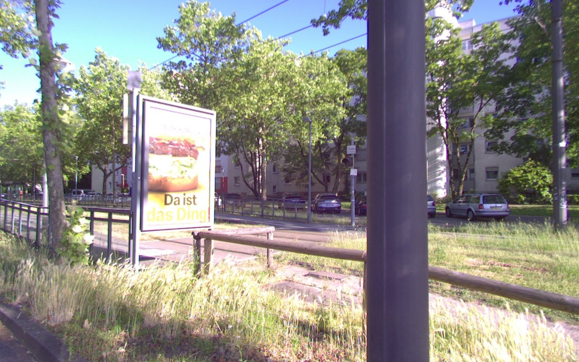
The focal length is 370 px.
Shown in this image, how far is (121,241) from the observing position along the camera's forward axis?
996 cm

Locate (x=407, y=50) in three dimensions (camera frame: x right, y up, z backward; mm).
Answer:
(618, 667, -1999)

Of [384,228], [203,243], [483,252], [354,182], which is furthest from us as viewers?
[354,182]

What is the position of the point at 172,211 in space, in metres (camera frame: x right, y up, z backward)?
(-1.80, -0.46, -5.54)

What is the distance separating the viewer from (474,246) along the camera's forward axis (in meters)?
9.61

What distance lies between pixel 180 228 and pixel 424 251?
5321mm

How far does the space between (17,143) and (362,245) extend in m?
54.6

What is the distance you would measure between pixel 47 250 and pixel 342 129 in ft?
98.3

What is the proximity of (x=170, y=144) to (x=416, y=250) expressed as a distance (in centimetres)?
567

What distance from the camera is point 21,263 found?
654 centimetres

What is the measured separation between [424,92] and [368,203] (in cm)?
2255

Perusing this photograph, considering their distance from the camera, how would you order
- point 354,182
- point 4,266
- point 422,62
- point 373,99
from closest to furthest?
point 422,62
point 373,99
point 4,266
point 354,182

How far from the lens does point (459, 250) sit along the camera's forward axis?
8841mm

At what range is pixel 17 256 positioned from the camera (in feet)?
23.8

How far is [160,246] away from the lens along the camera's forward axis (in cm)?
926

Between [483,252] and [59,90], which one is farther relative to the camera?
[483,252]

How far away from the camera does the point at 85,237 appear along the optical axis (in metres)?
5.24

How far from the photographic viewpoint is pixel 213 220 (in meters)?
6.15

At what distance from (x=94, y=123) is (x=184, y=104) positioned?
96.4ft

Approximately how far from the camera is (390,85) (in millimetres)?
2011

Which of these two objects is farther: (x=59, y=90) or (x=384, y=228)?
(x=384, y=228)

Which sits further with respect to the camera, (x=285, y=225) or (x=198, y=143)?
(x=285, y=225)

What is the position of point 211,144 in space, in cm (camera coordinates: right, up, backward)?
(-133, 59, -615)
